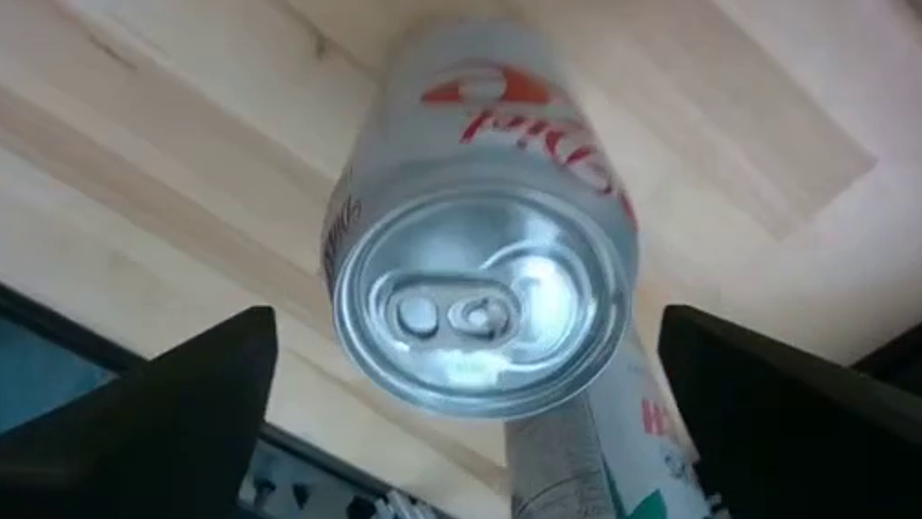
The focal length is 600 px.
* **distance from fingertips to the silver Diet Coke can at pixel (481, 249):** 0.017 m
